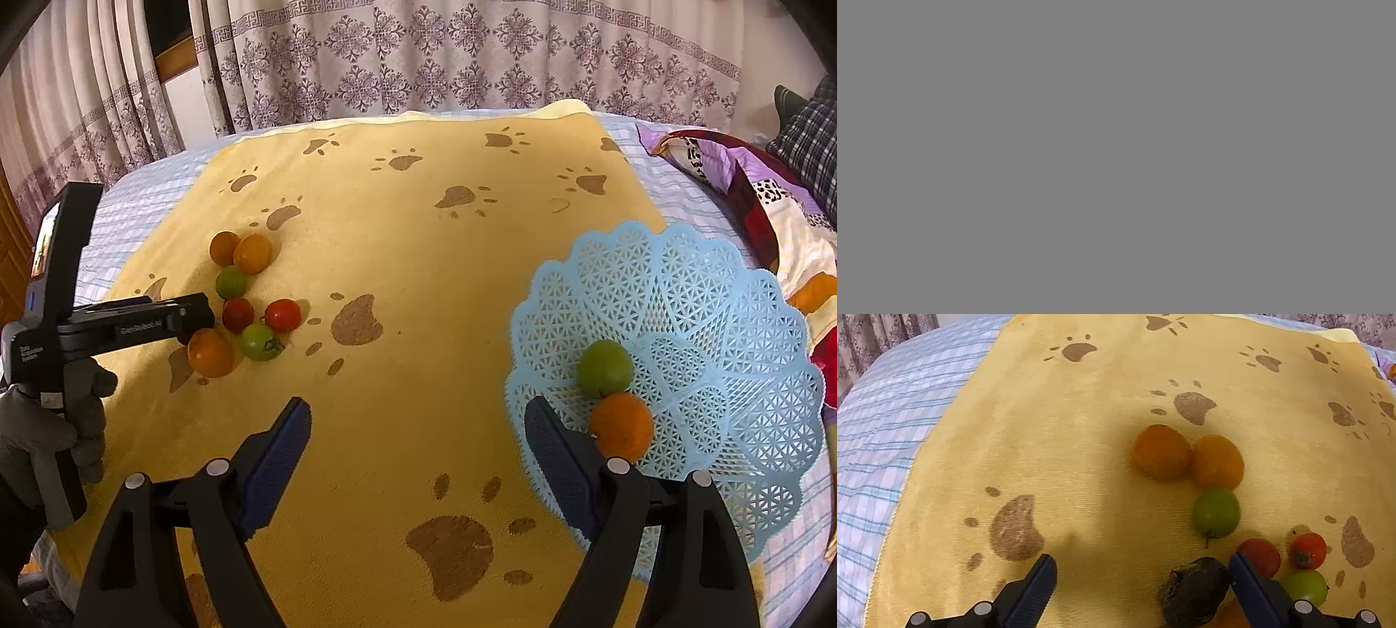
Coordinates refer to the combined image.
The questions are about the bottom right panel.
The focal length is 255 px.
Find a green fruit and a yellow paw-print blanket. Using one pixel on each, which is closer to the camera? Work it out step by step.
Green fruit: pixel (1216, 512), depth ≈ 13.6 cm
Yellow paw-print blanket: pixel (1083, 446), depth ≈ 17.7 cm
Comparison: 13.6 < 17.7
Closer to the camera: green fruit
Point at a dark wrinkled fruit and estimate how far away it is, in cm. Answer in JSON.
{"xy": [1196, 592], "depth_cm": 10.6}
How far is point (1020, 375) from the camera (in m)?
0.229
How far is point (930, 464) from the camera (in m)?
0.161
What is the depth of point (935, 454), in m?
0.167
